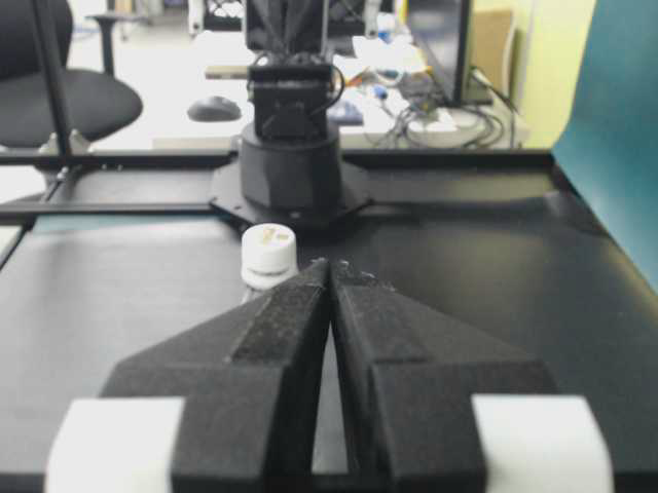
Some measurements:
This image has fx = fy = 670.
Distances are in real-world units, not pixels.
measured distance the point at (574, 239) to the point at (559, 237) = 16 mm.
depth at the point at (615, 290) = 693 mm.
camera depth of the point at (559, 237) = 794 mm.
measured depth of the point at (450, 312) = 670 mm.
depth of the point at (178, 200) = 923 mm.
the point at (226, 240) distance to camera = 820 mm.
